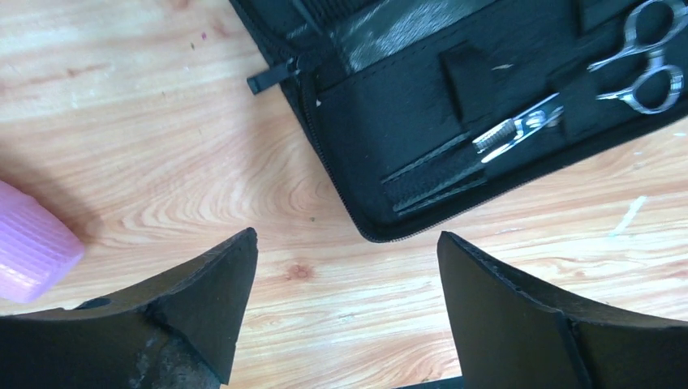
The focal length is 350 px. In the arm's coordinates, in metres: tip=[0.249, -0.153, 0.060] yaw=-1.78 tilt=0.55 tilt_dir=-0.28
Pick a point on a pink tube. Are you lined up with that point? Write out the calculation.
Pink tube: at (32, 255)
Where the gripper would land: (343, 201)
Gap right in the picture ≈ -0.153 m
Gap up in the picture ≈ -0.020 m
Picture right, in the arm's axes = (cos(yaw), sin(yaw)) = (cos(-1.78), sin(-1.78)) = (-0.208, -0.978)
Picture up, in the arm's axes = (-sin(yaw), cos(yaw)) = (0.978, -0.208)
Move = gap right * picture right + gap up * picture up = -0.153 * (-0.208, -0.978) + (-0.020) * (0.978, -0.208) = (0.012, 0.154) m
Goal = tip + move = (0.249, -0.153) + (0.012, 0.154) = (0.261, 0.001) m
Distance to move = sqrt(0.012^2 + 0.154^2) = 0.154 m
Lined up (within 0.02 m)? 0.154 >= 0.02, so no
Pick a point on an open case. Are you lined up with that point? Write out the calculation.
Open case: at (389, 97)
Where the gripper would land: (343, 201)
Gap right in the picture ≈ 0.022 m
Gap up in the picture ≈ 0.055 m
Picture right, in the arm's axes = (cos(yaw), sin(yaw)) = (cos(-1.78), sin(-1.78)) = (-0.208, -0.978)
Picture up, in the arm's axes = (-sin(yaw), cos(yaw)) = (0.978, -0.208)
Move = gap right * picture right + gap up * picture up = 0.022 * (-0.208, -0.978) + 0.055 * (0.978, -0.208) = (0.049, -0.033) m
Goal = tip + move = (0.249, -0.153) + (0.049, -0.033) = (0.298, -0.186) m
Distance to move = sqrt(0.049^2 + (-0.033)^2) = 0.059 m
Lined up (within 0.02 m)? 0.059 >= 0.02, so no
